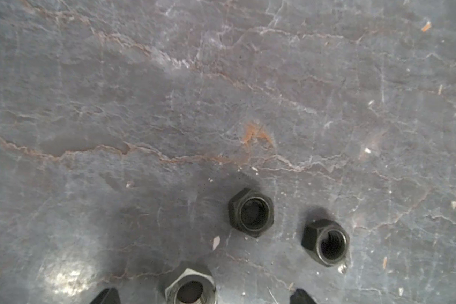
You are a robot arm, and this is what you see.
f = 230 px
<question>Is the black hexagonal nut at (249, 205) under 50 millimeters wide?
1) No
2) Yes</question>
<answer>2)</answer>
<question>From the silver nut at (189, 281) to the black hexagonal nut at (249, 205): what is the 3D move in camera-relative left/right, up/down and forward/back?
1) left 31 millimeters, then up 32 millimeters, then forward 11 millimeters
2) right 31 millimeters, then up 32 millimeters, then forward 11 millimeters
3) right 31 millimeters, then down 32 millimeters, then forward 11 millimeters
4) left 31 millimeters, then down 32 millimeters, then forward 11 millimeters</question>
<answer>2)</answer>
